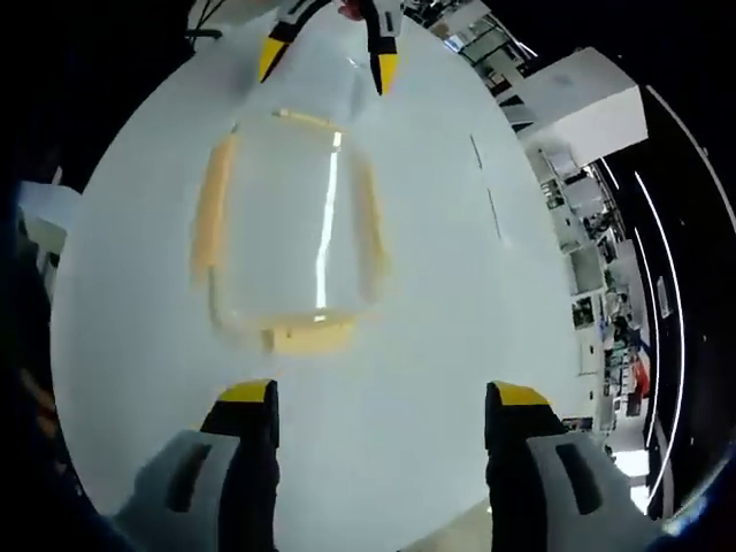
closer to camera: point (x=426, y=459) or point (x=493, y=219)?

Point (x=426, y=459)

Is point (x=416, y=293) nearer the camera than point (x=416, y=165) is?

Yes

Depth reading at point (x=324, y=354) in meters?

About 0.177 meters

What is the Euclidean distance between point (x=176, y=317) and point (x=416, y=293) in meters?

About 0.217 meters

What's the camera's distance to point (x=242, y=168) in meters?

About 0.169 meters

